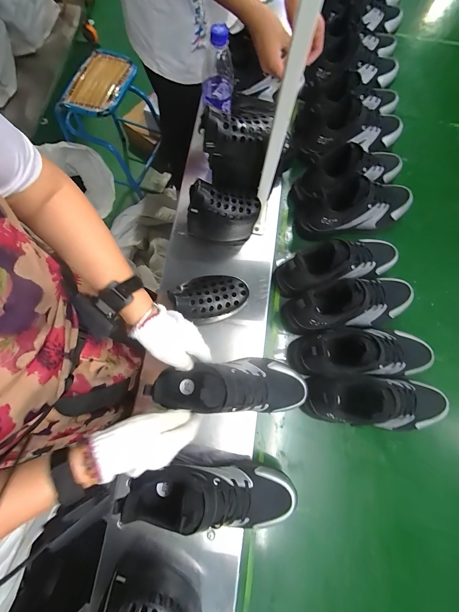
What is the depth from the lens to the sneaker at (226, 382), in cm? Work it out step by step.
Edge pixels: (147, 388), (307, 386)
Actual size across the view ≈ 26.8 cm
Apparent size = √((307 - 147)² + (388 - 386)²) = 160 px
Focal length ≈ 260 px
Depth = focal length × actual size / apparent size = 260 × 26.8 / 160 = 43.5 cm
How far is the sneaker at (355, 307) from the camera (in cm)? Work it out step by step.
Edge pixels: (279, 311), (414, 295)
Actual size across the view ≈ 27.7 cm
Apparent size = √((414 - 279)² + (311 - 295)²) = 136 px
Depth = focal length × actual size / apparent size = 260 × 27.7 / 136 = 53.0 cm
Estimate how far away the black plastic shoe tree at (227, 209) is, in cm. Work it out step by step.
Edge pixels: (189, 194), (258, 217)
Actual size across the view ≈ 14.7 cm
Apparent size = √((258 - 189)² + (217 - 194)²) = 73 px
Depth = focal length × actual size / apparent size = 260 × 14.7 / 73 = 52.4 cm
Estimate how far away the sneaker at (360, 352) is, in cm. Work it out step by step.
Edge pixels: (286, 352), (434, 354)
Actual size across the view ≈ 28.8 cm
Apparent size = √((434 - 286)² + (354 - 352)²) = 148 px
Depth = focal length × actual size / apparent size = 260 × 28.8 / 148 = 50.6 cm
